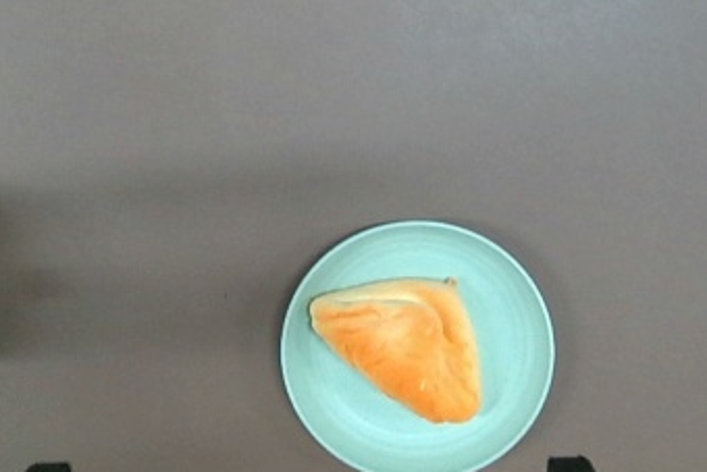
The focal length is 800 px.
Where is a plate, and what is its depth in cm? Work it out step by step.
Location: (367, 427)
Edge pixels: (281, 351), (554, 351)
Span in pixels = 554 - 281 = 273 px
Actual span ~ 20.0 cm
Distance from the camera = focal length * actual span / span in pixels = 800 * 20.0 / 273 = 58.6 cm
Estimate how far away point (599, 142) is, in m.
0.583
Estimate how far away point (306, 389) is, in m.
0.598
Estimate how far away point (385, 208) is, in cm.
59.4
